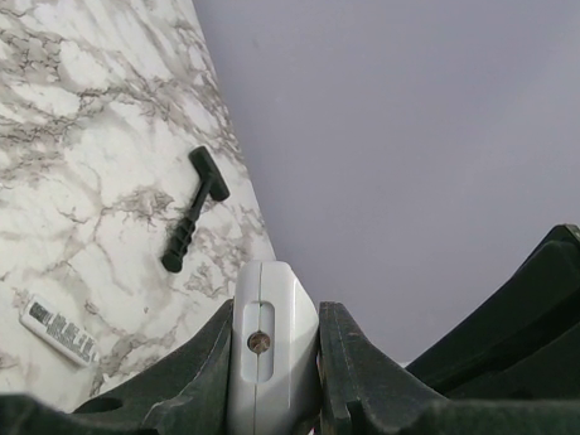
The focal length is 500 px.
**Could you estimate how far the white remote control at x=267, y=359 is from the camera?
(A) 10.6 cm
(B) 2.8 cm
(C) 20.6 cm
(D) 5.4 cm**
(A)

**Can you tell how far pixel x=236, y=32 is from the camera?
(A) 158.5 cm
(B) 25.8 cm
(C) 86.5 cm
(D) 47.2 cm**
(C)

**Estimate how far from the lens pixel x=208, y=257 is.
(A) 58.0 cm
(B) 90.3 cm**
(A)

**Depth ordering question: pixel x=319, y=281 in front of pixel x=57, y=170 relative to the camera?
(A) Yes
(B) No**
(B)

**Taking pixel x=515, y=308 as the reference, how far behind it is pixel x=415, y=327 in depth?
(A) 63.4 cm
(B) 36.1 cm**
(A)

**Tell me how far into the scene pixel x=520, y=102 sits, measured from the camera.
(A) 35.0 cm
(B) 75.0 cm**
(B)

